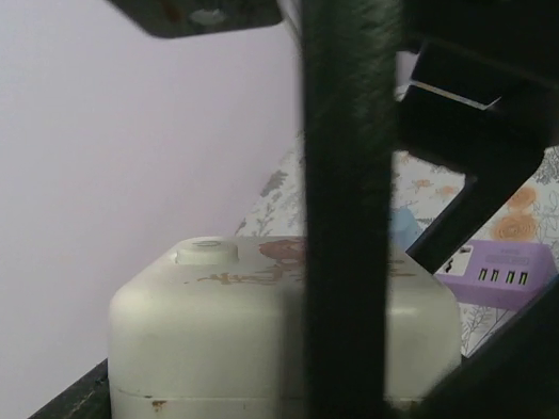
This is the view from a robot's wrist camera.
The actual distance between the point at (x=221, y=321) and the point at (x=185, y=83) is close to 23.9 in.
The actual distance between the point at (x=65, y=283) and the point at (x=518, y=297) is close to 17.7 in.
The actual distance between the point at (x=180, y=125) and the point at (x=25, y=106) is close to 7.8 in.
Of the point at (x=518, y=297) and the point at (x=221, y=321), nearest the camera position is the point at (x=221, y=321).
Between the point at (x=25, y=106) and the point at (x=180, y=125), the one that comes first in depth is the point at (x=25, y=106).
